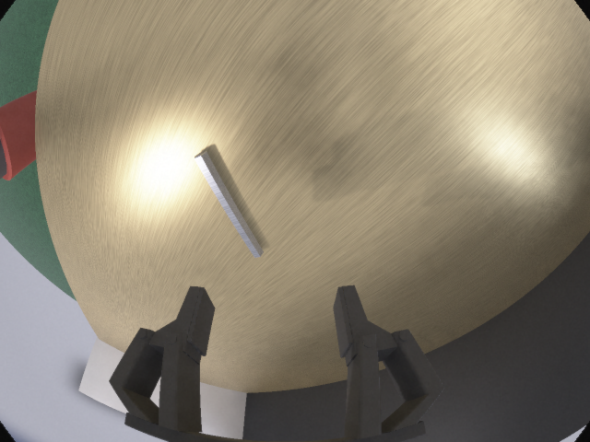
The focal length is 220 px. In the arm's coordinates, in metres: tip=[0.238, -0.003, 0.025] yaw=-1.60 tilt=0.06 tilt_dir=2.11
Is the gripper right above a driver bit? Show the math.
Driver bit: pixel (227, 202)
Where the gripper would land: (280, 218)
Error right in the image ≈ -0.032 m
Error up in the image ≈ 0.019 m
Image right, in the arm's axes = (cos(yaw), sin(yaw)) = (cos(-1.60), sin(-1.60)) = (-0.029, -1.000)
Image up, in the arm's axes = (-sin(yaw), cos(yaw)) = (1.000, -0.029)
Move = error right * image right + error up * image up = -0.032 * (-0.029, -1.000) + 0.019 * (1.000, -0.029) = (0.020, 0.031) m
Target = tip + move = (0.238, -0.003) + (0.020, 0.031) = (0.258, 0.028) m
Length of the move = sqrt(0.020^2 + 0.031^2) = 0.037 m
Lined up (within 0.02 m)? 0.037 >= 0.02, so no
